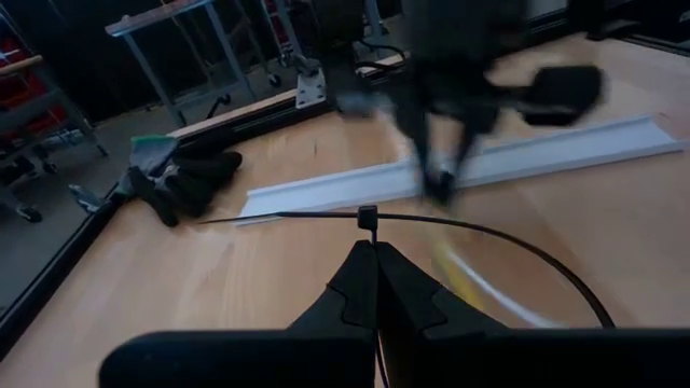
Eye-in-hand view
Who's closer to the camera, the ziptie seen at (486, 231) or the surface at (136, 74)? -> The ziptie seen at (486, 231).
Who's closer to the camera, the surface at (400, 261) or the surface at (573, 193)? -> The surface at (400, 261).
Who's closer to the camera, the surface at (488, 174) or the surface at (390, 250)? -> The surface at (390, 250).
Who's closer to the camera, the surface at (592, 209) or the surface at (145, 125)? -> The surface at (592, 209).
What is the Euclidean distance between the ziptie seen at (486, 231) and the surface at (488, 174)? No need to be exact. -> 3 in.
